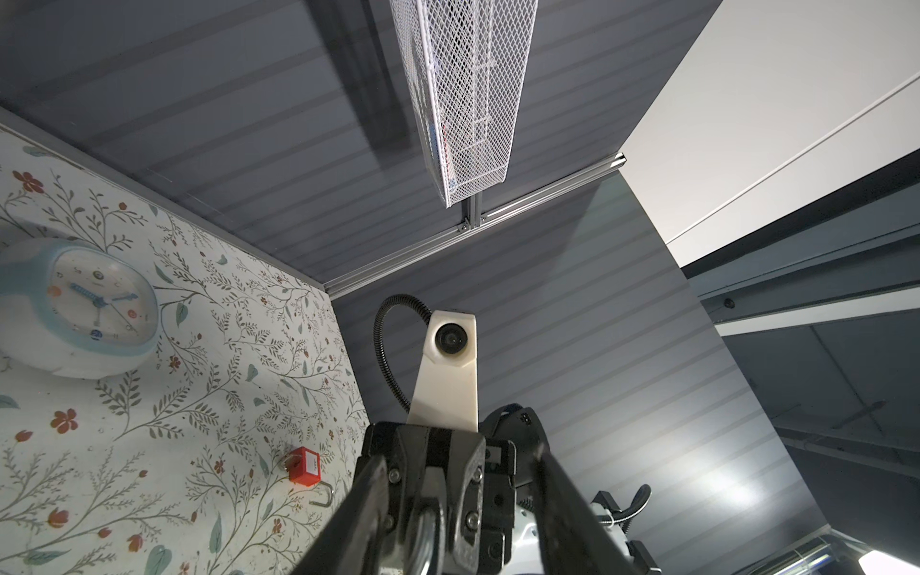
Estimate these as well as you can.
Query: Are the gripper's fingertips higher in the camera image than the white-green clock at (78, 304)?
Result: no
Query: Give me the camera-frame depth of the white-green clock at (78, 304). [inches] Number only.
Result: 9.7
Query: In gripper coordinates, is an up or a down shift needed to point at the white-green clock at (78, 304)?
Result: down
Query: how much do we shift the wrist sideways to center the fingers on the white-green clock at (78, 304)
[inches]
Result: left: 11.4
